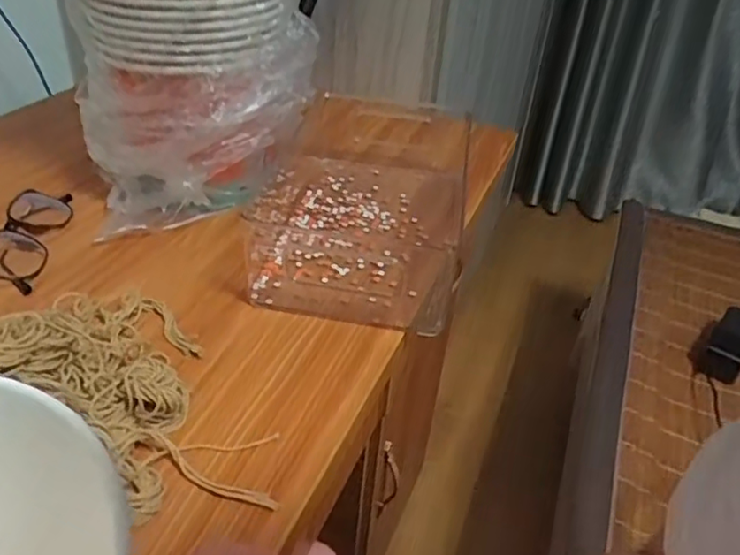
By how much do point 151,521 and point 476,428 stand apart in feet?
3.902

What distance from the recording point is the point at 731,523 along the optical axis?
0.336 m

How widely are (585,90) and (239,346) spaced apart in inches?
53.03

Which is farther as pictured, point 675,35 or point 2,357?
point 675,35

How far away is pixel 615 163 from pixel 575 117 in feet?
1.621

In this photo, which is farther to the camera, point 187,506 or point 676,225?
point 676,225

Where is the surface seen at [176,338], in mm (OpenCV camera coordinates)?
(-133, 42, 406)

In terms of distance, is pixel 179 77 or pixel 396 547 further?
pixel 396 547

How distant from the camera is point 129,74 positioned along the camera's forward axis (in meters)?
0.457

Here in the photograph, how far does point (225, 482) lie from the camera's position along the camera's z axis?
1.070 ft

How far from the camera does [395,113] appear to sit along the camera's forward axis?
1.979 ft

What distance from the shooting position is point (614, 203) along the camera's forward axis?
7.289 ft

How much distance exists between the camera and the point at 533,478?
1.423 m

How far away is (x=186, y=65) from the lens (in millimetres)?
456

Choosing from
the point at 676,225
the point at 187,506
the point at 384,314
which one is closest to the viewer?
the point at 187,506

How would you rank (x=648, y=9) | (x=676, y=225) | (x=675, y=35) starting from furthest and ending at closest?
(x=675, y=35), (x=648, y=9), (x=676, y=225)

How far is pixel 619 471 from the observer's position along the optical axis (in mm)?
747

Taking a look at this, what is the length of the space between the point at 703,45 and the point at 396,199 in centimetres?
159.3

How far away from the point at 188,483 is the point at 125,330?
0.420ft

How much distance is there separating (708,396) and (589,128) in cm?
105.5

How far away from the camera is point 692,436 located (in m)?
0.812

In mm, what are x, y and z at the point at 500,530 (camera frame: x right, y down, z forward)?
(311, 606, 1475)

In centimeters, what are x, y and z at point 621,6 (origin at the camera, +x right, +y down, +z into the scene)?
(49.9, -54.0, 124.3)
